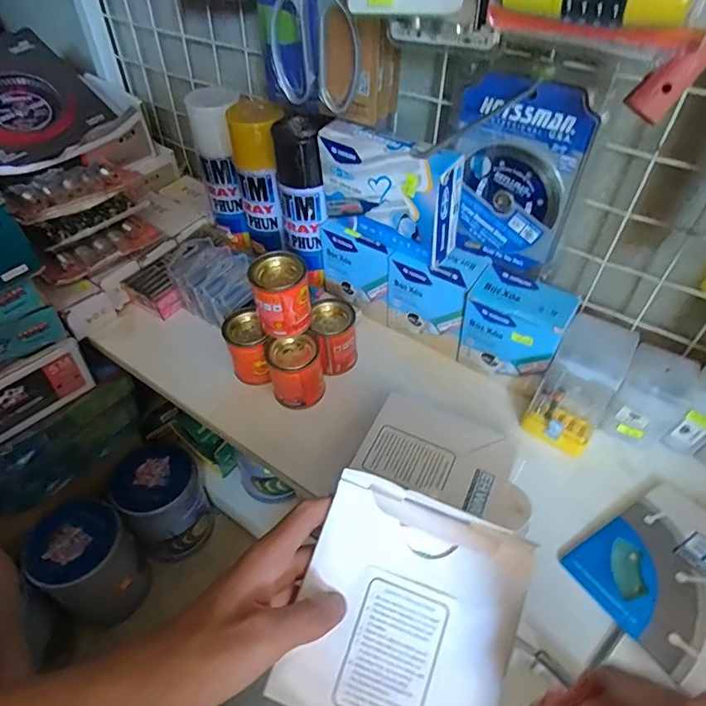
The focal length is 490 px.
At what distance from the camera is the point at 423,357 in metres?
0.583

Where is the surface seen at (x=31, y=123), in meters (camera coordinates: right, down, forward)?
(-0.404, -0.289, 0.620)

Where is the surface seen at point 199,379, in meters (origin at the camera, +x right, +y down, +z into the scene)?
(-0.207, 0.035, 0.663)

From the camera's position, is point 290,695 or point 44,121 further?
point 44,121

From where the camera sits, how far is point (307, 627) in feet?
0.876

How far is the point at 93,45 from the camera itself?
2.393 ft

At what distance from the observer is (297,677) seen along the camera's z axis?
0.951 ft

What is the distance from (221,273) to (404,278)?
215 mm

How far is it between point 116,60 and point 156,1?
5.62 inches

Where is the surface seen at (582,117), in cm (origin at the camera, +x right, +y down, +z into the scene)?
(18.4, -18.9, 39.5)

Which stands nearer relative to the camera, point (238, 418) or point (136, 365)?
point (136, 365)

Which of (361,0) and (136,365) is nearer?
(361,0)

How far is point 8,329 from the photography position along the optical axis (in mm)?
506

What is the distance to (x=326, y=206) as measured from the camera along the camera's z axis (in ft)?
1.776

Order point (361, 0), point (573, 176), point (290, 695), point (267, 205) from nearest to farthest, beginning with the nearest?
1. point (290, 695)
2. point (361, 0)
3. point (573, 176)
4. point (267, 205)

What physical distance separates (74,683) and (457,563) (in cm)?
21.6

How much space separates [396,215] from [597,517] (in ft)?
1.099

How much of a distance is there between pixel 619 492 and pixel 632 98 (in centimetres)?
33.3

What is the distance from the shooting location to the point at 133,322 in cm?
62.2

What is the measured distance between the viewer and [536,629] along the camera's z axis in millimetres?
380

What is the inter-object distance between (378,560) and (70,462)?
49.7 centimetres

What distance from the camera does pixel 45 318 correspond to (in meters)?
0.530

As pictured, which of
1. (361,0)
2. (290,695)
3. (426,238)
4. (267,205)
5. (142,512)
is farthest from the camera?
(142,512)
